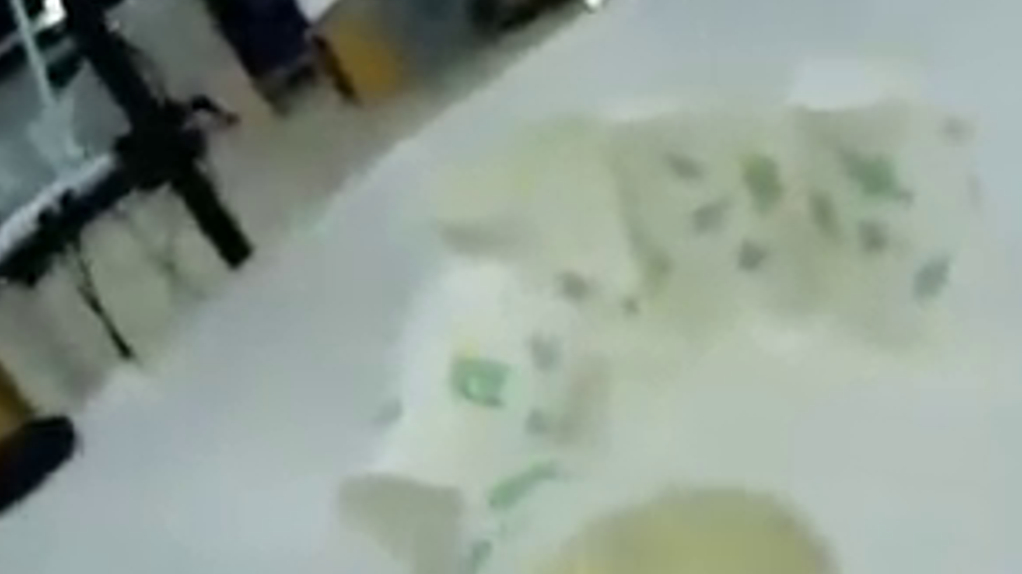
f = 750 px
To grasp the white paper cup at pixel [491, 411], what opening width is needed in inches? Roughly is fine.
approx. 2 inches
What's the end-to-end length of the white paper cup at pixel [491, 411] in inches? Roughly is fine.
approx. 4 inches
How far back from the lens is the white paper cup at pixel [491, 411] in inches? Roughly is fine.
approx. 8 inches
